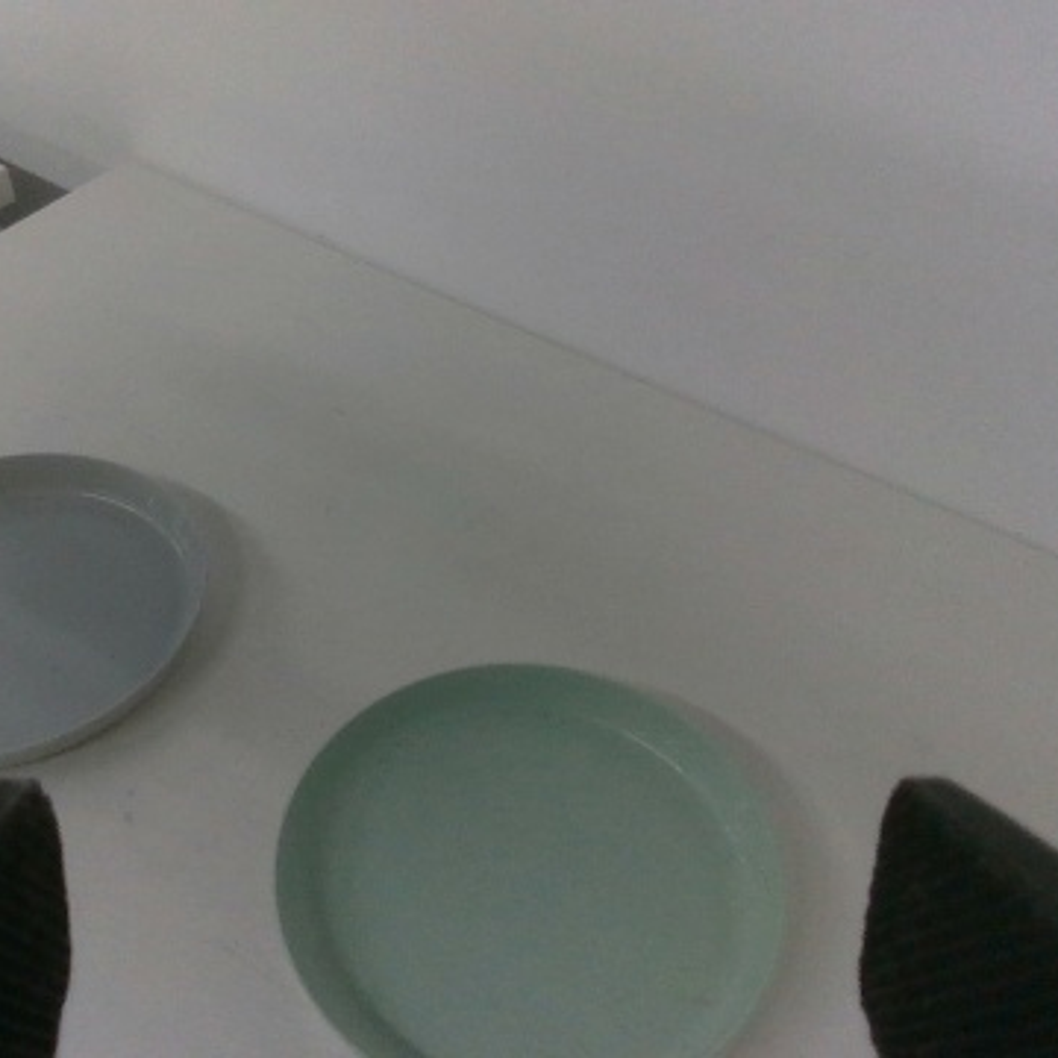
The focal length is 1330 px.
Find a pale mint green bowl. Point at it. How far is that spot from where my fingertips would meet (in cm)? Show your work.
Where the fingertips would meet: at (471, 881), depth ≈ 11.9 cm
Pale mint green bowl: at (530, 865), depth ≈ 51.6 cm
Ahead = object depth − fingertip depth = 51.6 − 11.9 = 39.7 cm
Right of the fingertips ≈ 4.5 cm
Down from the fingertips ≈ 10.0 cm
Straight-line distance = √(ahead² + right² + down²) = √(39.7² + 4.5² + 10.0²) = 41.2 cm
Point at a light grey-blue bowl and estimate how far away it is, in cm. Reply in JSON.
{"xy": [7, 612], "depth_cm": 61.3}
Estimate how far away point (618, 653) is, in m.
0.586
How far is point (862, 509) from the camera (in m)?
0.641
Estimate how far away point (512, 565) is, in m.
0.623
